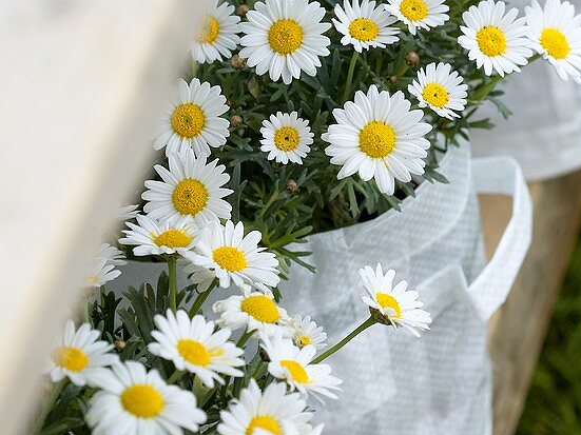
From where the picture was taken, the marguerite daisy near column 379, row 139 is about 28.8 inches away.
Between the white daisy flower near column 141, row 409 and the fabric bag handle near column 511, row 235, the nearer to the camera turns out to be the white daisy flower.
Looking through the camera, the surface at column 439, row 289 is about 31.5 inches away.
